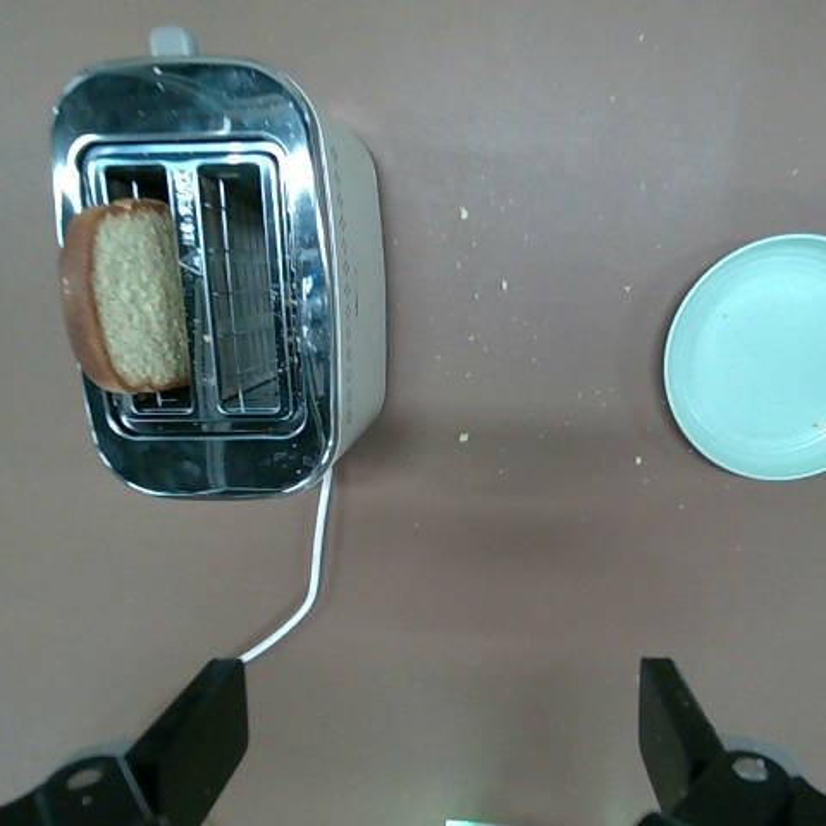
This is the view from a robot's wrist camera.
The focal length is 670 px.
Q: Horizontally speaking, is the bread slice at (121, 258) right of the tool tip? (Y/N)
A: N
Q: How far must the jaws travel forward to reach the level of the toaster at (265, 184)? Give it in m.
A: 0.208m.
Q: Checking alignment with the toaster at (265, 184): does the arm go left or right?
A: Left, I think.
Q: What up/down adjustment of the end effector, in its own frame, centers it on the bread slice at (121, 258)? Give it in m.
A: You'd move 0.130m up.
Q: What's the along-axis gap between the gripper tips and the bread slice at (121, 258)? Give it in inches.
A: Close to 7.7in.
